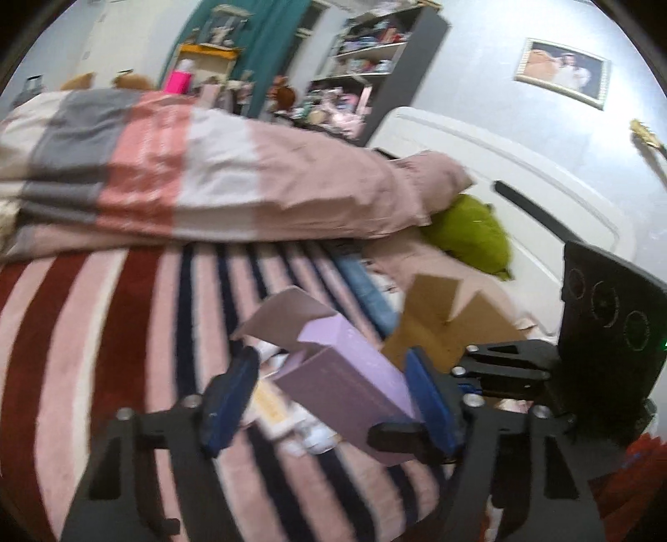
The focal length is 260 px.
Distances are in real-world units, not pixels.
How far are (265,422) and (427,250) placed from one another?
0.642 m

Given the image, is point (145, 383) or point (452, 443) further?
point (145, 383)

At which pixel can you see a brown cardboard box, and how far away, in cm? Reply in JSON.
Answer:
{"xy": [442, 329], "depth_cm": 38.4}

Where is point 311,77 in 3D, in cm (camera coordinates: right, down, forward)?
(-23.1, -229.6, 218.5)

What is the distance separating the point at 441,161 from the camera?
64.2 centimetres

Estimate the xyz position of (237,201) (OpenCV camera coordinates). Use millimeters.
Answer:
(-176, -151, 437)

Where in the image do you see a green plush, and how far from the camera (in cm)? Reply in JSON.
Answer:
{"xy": [475, 237], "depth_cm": 68.3}

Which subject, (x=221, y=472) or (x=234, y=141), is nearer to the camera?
(x=221, y=472)

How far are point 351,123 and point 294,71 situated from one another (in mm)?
1547

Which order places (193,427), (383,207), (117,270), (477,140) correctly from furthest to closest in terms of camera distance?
(477,140) → (383,207) → (117,270) → (193,427)

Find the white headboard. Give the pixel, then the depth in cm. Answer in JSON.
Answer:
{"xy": [521, 183], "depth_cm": 69.8}

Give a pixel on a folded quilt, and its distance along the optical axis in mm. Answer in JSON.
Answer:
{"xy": [188, 166], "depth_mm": 394}

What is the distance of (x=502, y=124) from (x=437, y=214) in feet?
2.355

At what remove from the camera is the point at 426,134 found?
108.2cm

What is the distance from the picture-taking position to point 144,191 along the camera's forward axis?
0.339m

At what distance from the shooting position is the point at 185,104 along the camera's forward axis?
429 millimetres

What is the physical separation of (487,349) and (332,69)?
8.737 ft

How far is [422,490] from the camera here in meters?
0.225

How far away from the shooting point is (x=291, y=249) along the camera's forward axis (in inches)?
23.27

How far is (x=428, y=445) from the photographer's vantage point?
8.6cm

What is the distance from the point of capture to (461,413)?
73 mm
